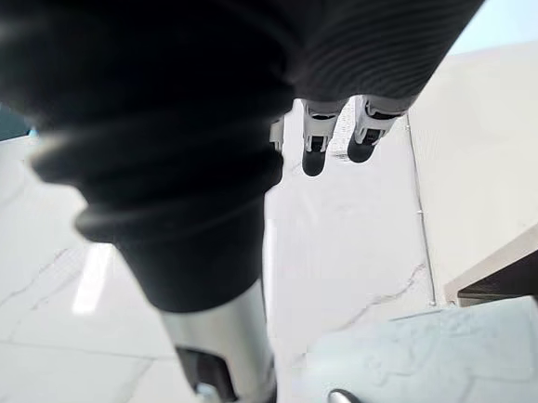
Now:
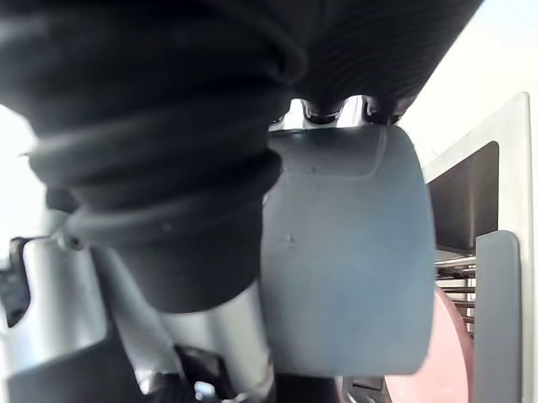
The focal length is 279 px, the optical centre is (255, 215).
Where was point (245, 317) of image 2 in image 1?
moved
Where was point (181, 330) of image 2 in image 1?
moved
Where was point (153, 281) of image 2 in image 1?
on the gripper
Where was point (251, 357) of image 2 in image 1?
moved
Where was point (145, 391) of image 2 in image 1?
out of view
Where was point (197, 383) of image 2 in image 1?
moved
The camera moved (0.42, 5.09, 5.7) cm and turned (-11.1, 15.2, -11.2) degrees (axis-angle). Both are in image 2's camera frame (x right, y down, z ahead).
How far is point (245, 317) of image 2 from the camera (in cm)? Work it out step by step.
Same point in image 1: it moved, so can't triangulate
Depth: about 7.8 cm
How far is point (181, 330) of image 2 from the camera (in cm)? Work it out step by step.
Same point in image 1: it moved, so can't triangulate
Depth: about 7.7 cm
